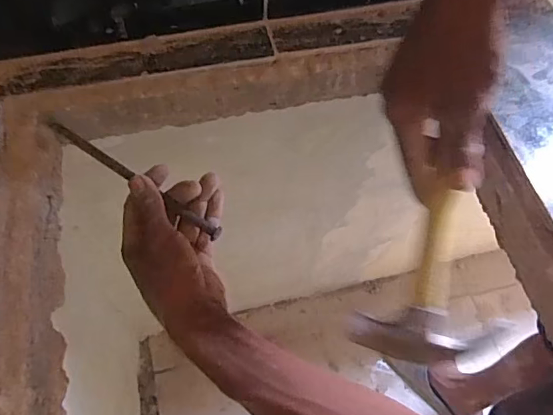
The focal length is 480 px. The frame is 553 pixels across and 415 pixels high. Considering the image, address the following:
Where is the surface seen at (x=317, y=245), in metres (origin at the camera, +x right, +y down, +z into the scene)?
(0.084, 0.078, 1.003)

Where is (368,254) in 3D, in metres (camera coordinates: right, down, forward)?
(0.212, 0.107, 1.112)

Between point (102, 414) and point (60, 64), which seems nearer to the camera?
point (60, 64)

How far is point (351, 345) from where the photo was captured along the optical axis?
3.971 ft

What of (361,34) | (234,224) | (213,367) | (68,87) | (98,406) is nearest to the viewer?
(213,367)

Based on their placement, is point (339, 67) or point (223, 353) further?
point (339, 67)

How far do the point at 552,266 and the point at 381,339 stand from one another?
0.468 feet

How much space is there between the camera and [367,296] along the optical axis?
125.9 cm

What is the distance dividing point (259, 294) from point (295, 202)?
42.1 centimetres

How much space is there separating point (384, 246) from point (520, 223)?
0.710 metres

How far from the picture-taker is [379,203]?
906 millimetres

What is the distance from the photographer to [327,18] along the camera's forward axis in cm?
48.0

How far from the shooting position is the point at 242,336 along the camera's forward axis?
34.6 centimetres

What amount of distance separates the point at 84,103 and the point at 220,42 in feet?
0.453

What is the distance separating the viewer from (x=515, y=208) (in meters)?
0.402

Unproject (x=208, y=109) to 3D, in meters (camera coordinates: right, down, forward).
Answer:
(-0.068, -0.098, 0.481)

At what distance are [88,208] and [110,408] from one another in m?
0.582

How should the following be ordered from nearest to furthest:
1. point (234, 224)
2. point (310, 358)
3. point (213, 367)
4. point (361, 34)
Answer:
point (213, 367)
point (361, 34)
point (234, 224)
point (310, 358)

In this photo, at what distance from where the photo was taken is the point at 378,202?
905 millimetres

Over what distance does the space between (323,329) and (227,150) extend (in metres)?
0.726

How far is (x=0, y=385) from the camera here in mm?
309

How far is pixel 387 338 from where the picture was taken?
0.375 meters

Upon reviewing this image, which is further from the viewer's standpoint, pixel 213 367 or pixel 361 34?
pixel 361 34
